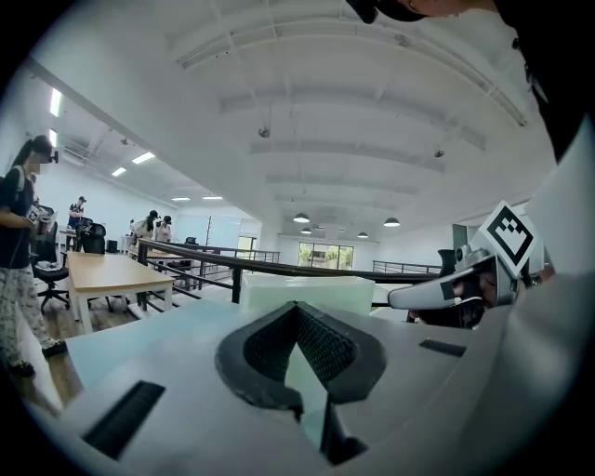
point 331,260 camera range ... 268.8 inches
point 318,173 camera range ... 170.4 inches
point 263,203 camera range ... 208.6 inches
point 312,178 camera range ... 181.3 inches
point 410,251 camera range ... 188.8 inches
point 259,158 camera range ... 150.1 inches
